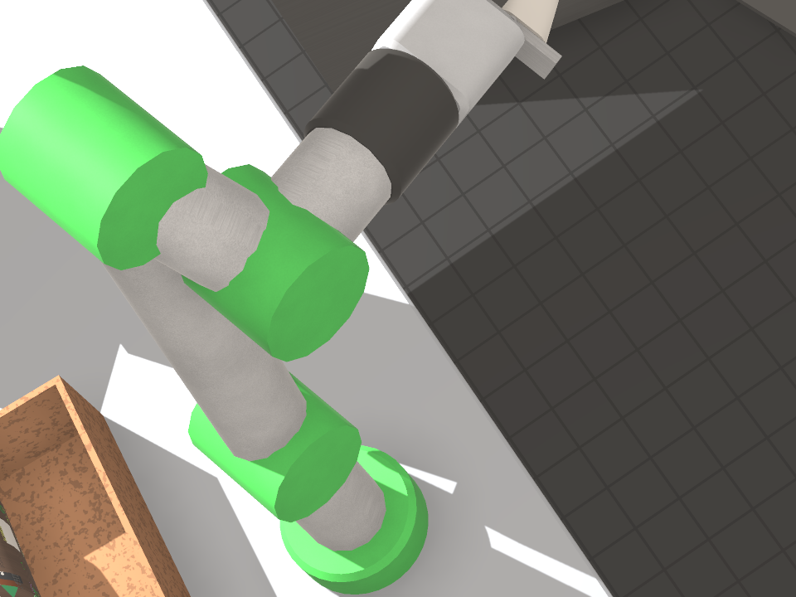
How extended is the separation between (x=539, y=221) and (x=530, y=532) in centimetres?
103.1

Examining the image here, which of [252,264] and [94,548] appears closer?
[252,264]

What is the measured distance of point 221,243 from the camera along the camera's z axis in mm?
1279

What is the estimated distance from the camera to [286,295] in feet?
4.192

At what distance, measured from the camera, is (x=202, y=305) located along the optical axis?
1.356 meters

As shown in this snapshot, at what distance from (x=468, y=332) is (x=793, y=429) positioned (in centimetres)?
33.7

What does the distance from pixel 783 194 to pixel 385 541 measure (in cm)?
105.8

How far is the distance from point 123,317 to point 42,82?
1.828ft

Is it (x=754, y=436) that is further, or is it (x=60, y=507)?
(x=754, y=436)

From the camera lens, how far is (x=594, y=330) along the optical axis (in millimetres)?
2610

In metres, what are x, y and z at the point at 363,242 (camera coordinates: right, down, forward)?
(-0.023, -0.037, 1.775)

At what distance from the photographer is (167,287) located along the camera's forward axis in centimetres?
132.7

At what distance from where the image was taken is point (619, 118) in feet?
8.824

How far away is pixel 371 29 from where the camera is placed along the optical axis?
2.653m

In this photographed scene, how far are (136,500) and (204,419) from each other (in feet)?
0.683

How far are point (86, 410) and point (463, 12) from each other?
477mm

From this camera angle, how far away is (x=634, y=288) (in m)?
2.615

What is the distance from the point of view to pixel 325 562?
1.658 m

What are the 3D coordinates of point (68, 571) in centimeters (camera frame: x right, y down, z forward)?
(-21.2, 17.5, 174.0)

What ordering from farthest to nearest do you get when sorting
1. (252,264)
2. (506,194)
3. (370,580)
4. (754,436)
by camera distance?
(506,194) → (754,436) → (370,580) → (252,264)

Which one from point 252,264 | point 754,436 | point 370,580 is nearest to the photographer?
point 252,264

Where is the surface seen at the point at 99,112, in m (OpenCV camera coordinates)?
(-0.137, -0.086, 1.247)

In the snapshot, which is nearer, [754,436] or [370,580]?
[370,580]
